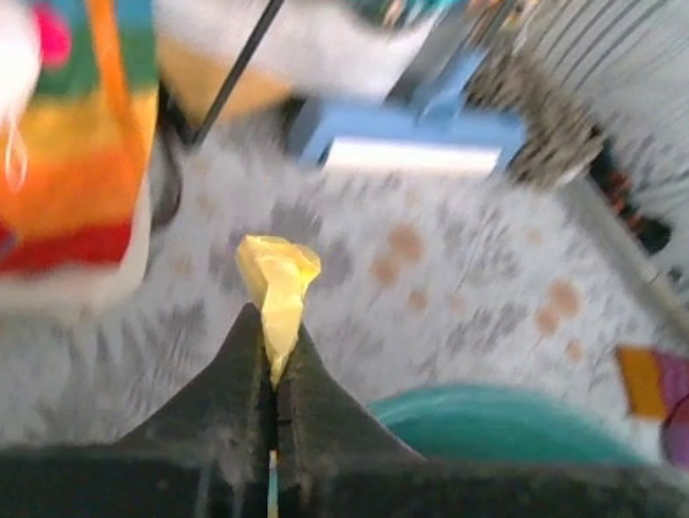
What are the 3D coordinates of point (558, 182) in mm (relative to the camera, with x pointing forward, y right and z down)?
(726, 220, -79)

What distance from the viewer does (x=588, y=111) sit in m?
0.842

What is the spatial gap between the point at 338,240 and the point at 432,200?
12.4 cm

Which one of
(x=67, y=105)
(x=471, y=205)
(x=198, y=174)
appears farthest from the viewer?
(x=471, y=205)

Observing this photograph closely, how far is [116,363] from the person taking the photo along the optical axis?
46.0cm

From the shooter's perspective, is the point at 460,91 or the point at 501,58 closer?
the point at 460,91

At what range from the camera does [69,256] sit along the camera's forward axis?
0.418m

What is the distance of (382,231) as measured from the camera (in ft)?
2.044

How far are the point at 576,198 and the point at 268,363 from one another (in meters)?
0.705

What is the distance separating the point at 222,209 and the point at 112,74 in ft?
0.445

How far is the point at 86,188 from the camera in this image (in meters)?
0.440

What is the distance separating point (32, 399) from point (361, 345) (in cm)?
25.8

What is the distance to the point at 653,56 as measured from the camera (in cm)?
76.6

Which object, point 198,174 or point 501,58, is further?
point 501,58

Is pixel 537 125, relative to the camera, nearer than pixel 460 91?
No

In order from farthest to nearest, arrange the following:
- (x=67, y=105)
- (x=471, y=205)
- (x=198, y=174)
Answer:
1. (x=471, y=205)
2. (x=198, y=174)
3. (x=67, y=105)

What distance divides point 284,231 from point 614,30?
472 millimetres

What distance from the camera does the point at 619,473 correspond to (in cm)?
3.6

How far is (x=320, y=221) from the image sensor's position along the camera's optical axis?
1.954 feet

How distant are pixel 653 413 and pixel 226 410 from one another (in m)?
0.695

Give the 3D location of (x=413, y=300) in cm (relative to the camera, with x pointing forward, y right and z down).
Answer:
(61.0, 6.0, 3.6)

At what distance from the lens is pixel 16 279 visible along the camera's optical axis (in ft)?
1.335

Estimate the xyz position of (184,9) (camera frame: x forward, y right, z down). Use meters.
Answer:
(0.532, -0.128, -0.200)
